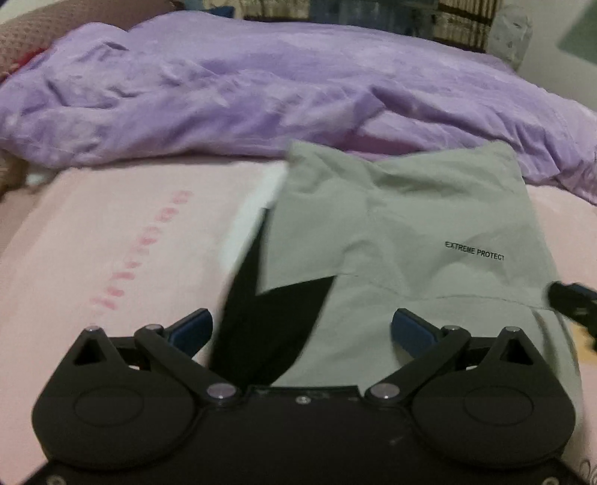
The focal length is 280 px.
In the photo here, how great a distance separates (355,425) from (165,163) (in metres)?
0.359

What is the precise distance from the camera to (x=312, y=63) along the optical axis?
42.3cm

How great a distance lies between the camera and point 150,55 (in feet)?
1.416

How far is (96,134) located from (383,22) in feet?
9.957

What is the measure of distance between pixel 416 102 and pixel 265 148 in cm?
21.1

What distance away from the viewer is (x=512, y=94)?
380mm

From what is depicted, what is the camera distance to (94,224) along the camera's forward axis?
0.254 metres

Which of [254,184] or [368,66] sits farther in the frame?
[368,66]

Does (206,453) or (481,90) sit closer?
(206,453)

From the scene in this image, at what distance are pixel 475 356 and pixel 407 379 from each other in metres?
0.037

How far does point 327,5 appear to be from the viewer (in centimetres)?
205.8

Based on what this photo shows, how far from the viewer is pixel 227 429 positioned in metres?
0.046

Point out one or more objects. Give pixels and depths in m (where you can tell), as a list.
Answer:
- grey garment (403, 224)
- pink bedsheet (112, 231): 0.247 m

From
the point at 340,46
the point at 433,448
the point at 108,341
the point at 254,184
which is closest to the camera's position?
the point at 433,448

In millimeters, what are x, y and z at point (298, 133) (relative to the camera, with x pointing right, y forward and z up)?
(-6, 307, 129)

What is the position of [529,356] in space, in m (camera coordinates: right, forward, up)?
(0.073, 0.062, -0.036)

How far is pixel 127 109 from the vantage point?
1.031 ft

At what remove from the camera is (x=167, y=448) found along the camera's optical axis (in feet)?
0.123
